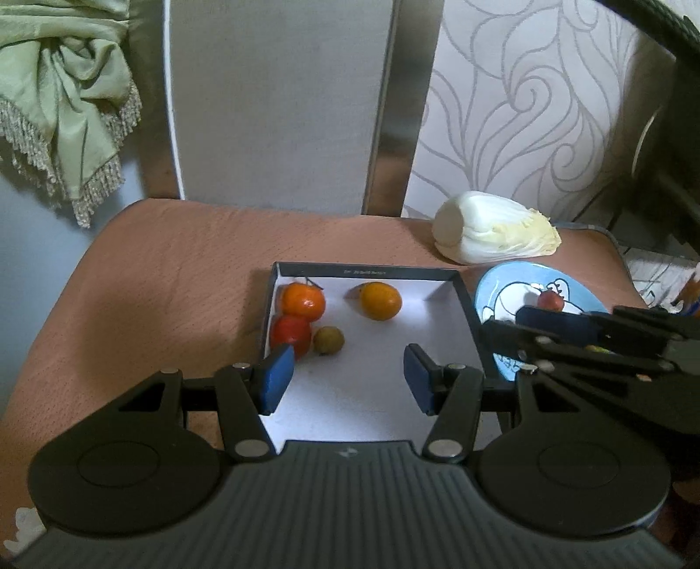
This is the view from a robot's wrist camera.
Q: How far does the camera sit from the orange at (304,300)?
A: 26 cm
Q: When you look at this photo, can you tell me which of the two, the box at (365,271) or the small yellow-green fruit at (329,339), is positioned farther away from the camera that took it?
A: The box
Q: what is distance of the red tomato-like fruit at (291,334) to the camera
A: 24 cm
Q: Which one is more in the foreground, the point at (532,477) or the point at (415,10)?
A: The point at (532,477)
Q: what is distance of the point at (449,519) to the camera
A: 4 cm
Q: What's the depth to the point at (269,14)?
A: 28 cm
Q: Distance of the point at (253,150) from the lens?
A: 40 cm
